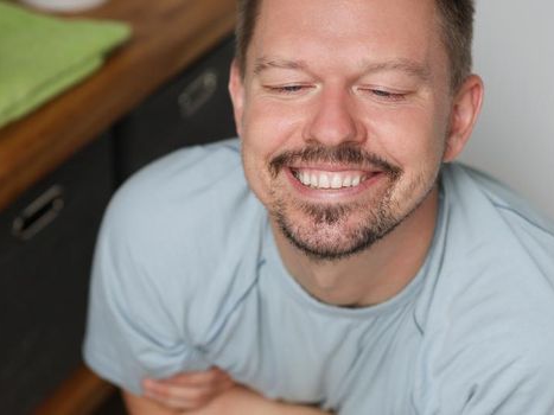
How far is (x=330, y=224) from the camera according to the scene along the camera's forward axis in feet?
4.27

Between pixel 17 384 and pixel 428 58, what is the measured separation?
91cm

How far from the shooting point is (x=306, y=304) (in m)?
1.43

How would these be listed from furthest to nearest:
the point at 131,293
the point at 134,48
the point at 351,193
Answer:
1. the point at 134,48
2. the point at 131,293
3. the point at 351,193

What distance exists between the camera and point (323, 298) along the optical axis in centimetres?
144

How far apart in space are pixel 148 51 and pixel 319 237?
0.60 meters

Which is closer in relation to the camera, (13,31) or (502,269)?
(502,269)

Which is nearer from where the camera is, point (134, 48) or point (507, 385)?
point (507, 385)

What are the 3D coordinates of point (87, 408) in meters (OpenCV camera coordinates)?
(-0.30, 0.32, 2.06)

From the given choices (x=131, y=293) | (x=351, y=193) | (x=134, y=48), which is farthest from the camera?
(x=134, y=48)

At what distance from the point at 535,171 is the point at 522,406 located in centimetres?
39

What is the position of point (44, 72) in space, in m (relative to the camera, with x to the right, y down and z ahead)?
(-0.30, -0.17, 1.65)

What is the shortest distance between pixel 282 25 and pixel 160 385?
0.51 metres

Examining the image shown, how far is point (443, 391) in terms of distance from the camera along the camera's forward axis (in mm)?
1372

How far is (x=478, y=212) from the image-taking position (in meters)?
1.40

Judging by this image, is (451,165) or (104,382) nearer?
(451,165)

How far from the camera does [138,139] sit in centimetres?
191

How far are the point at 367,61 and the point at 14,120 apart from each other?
0.57 metres

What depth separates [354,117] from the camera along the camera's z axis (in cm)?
126

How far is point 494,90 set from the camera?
1.60m

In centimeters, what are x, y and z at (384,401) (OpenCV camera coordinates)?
(12, 22, 146)

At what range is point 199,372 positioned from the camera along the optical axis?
155cm

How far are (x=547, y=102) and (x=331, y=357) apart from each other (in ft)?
1.34
